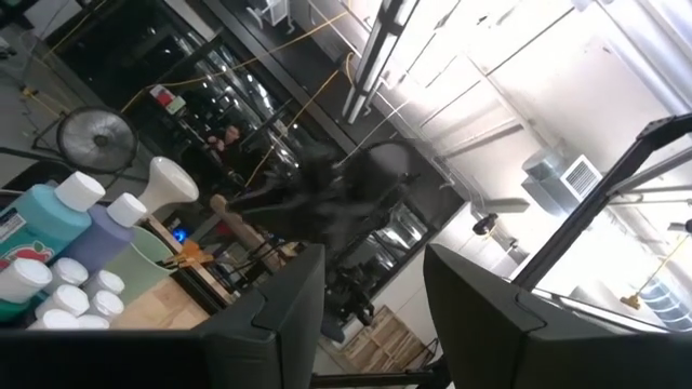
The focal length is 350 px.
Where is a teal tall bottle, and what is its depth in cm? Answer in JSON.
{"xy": [44, 220], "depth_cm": 26.7}
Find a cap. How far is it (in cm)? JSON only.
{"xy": [125, 211], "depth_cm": 32.7}
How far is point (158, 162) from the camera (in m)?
0.570
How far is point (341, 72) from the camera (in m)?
4.755
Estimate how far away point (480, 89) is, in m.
3.036
